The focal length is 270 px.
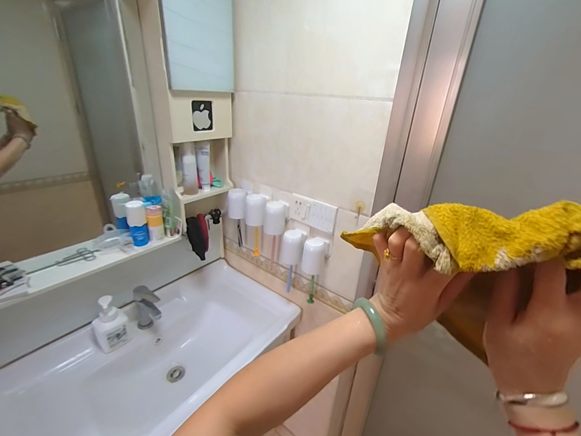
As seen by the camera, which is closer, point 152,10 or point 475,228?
point 475,228

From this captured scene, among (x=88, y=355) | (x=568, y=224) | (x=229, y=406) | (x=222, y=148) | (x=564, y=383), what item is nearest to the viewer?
(x=568, y=224)

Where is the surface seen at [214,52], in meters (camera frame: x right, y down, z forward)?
(-0.234, -0.509, 0.849)

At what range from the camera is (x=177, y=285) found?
1.086 meters

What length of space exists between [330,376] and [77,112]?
219.2 centimetres

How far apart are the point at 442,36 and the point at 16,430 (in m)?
1.377

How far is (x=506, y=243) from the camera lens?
0.752 ft

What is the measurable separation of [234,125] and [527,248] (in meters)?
0.935

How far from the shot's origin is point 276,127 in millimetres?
901

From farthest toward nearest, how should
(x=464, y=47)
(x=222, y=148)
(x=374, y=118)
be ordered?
1. (x=222, y=148)
2. (x=374, y=118)
3. (x=464, y=47)

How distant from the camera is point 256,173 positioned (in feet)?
3.399

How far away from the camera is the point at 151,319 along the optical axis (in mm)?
991

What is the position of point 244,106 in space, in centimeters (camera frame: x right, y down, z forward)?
(-15.8, -38.5, 94.8)

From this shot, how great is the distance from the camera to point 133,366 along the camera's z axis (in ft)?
2.977

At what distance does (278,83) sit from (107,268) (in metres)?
0.749

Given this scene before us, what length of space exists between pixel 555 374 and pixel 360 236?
21.2cm

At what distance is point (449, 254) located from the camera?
23.4cm

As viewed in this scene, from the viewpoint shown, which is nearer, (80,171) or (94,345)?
(94,345)

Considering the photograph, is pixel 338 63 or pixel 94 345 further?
pixel 94 345

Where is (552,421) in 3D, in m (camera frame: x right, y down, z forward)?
(0.220, 0.171, 0.231)

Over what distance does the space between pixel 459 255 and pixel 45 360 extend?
104.2 cm

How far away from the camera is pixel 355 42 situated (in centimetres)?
66.1

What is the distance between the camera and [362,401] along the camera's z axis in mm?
1018
